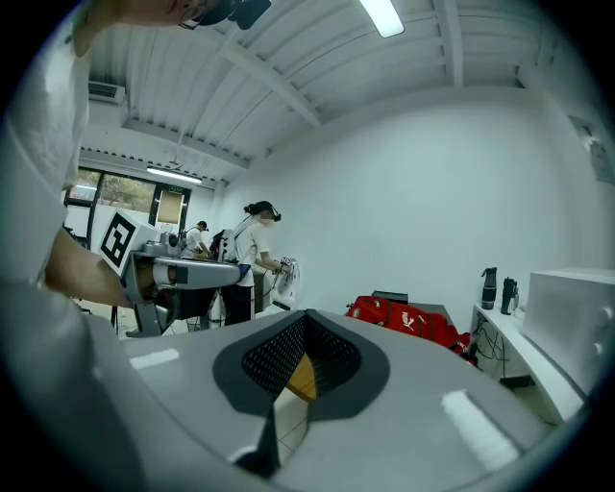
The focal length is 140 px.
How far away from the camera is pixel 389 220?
102.8 cm

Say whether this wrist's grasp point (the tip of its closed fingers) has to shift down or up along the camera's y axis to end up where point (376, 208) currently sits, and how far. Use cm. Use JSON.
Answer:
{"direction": "up", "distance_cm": 34.0}

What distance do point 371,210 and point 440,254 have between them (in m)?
0.612

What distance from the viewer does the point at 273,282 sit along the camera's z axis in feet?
5.770

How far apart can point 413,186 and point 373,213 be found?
38.2 centimetres

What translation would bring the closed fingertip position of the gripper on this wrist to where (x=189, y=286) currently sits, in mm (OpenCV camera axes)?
(-124, -5, 23)

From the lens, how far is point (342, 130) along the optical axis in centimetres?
134.4

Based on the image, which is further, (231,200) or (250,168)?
(231,200)

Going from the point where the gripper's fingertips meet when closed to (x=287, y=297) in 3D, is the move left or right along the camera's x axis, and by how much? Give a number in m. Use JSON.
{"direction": "left", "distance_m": 0.215}

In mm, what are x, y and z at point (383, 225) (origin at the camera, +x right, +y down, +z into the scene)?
(584, -140, 1053)

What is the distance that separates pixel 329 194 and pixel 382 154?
2.042 feet

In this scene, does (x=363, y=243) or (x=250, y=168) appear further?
(x=250, y=168)

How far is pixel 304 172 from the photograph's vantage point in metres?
1.619

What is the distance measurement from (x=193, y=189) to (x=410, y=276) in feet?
15.032

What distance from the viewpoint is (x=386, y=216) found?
3.426 ft

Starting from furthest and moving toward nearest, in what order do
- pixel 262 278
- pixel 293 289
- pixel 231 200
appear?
pixel 231 200
pixel 262 278
pixel 293 289

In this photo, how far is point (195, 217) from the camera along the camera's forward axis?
3149 millimetres

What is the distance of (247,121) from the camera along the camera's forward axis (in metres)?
1.586

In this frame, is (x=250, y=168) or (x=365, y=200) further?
(x=250, y=168)

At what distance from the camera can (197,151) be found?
1.848 m

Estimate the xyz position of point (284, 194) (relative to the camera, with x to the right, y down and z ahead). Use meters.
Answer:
(-0.305, -0.620, 1.779)

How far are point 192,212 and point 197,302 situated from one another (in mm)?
4146

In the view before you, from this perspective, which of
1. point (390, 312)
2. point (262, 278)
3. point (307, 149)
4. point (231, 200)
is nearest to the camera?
point (390, 312)

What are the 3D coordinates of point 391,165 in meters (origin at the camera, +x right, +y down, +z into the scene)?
(0.688, -0.646, 1.029)

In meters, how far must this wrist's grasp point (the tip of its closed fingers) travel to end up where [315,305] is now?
1.357

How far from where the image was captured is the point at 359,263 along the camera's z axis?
3.754 feet

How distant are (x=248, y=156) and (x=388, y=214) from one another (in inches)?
104.19
